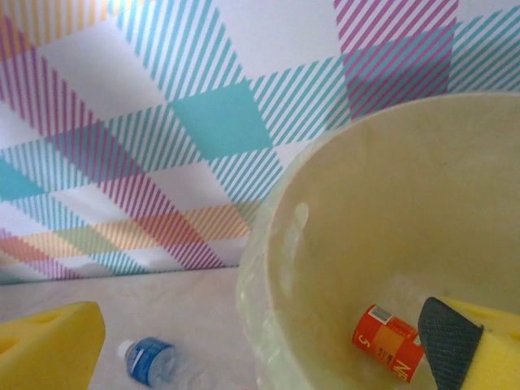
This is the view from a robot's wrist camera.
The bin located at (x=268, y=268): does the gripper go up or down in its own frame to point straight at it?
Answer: down
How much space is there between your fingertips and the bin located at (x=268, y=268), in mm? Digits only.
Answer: 125
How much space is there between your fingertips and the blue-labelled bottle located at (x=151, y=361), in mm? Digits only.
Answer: 443
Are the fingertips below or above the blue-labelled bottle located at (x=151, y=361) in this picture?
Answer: above
